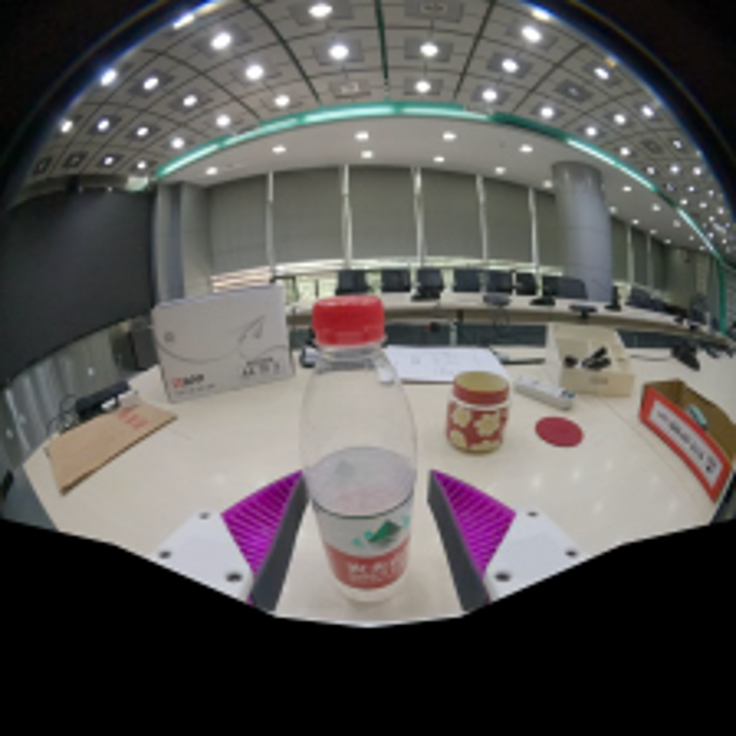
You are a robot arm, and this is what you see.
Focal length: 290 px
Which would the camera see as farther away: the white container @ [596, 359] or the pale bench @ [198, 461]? Probably the white container.
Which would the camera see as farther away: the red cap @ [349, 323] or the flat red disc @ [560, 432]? Probably the flat red disc.
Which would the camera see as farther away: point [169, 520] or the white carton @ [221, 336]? Probably the white carton @ [221, 336].
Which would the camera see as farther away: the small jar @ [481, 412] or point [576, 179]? Probably point [576, 179].
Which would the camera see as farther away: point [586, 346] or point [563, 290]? Probably point [563, 290].
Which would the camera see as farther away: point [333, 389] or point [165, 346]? Probably point [165, 346].
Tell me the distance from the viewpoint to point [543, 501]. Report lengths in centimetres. 25.5cm.
